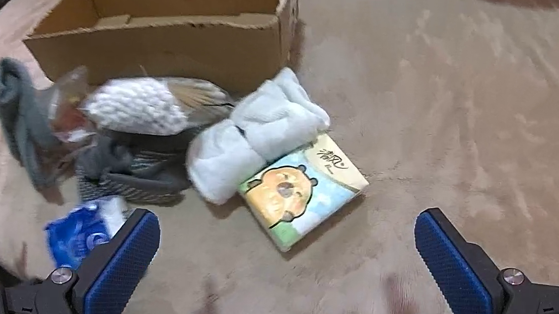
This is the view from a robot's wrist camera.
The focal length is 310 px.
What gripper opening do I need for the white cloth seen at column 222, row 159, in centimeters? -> 4.1
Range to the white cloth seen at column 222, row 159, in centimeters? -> 17.8
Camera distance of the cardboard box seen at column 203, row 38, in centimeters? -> 19.5
